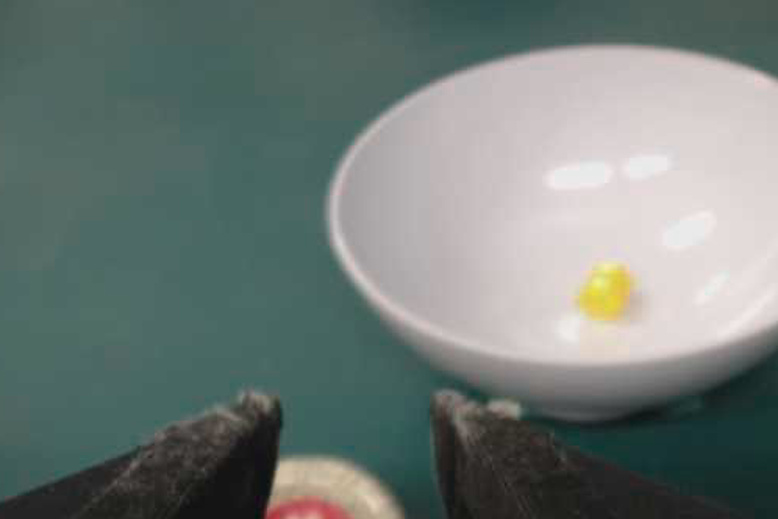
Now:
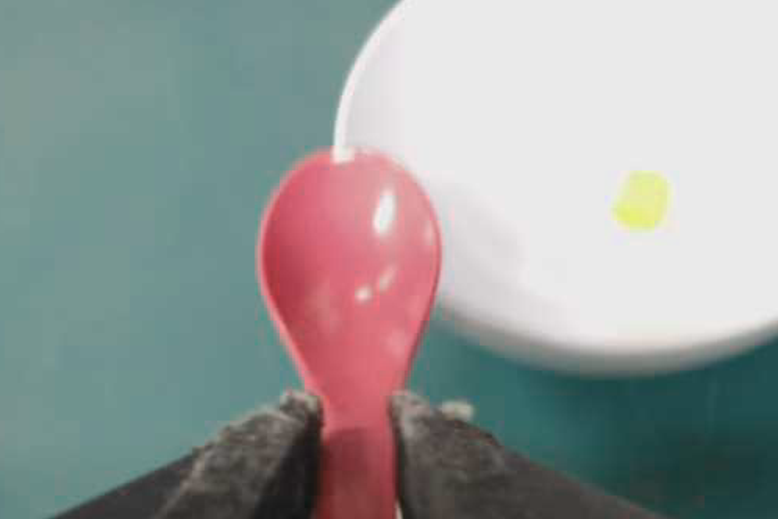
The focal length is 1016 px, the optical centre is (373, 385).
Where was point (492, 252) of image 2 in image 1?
[471, 312]
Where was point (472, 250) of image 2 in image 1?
[452, 306]
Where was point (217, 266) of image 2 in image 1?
[222, 312]
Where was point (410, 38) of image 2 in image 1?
[421, 122]
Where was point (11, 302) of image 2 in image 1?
[29, 322]
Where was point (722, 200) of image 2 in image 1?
[683, 295]
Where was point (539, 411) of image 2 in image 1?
hidden
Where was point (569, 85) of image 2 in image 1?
[558, 190]
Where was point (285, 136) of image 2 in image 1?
[303, 218]
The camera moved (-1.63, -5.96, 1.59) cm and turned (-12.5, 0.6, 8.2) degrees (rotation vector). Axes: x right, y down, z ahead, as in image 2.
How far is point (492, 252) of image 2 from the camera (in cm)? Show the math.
Match in image 1: (471, 312)
Lens distortion: small
Without the rotation = (471, 312) rotated by (12.5, -0.6, -8.2) degrees = (436, 70)
Disparity in y = 70 - 252 = -182 px
Pixels from centre = 70 - 385 = -315 px
Depth = (focal length * move down - pixels from centre * move ahead) / disparity = (1016 * (-5.96) - (-315) * 1.59) / (-182) = (-6055.36 - (-500.85)) / (-182) = -5554.51 / (-182) = 30.5 cm
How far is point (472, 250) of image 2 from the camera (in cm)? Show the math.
Match in image 1: (452, 306)
Lens distortion: small
Without the rotation = (452, 306) rotated by (12.5, -0.6, -8.2) degrees = (416, 66)
Disparity in y = 66 - 250 = -184 px
Pixels from centre = 66 - 385 = -319 px
Depth = (focal length * move down - pixels from centre * move ahead) / disparity = (1016 * (-5.96) - (-319) * 1.59) / (-184) = (-6055.36 - (-507.21)) / (-184) = -5548.15 / (-184) = 30.2 cm
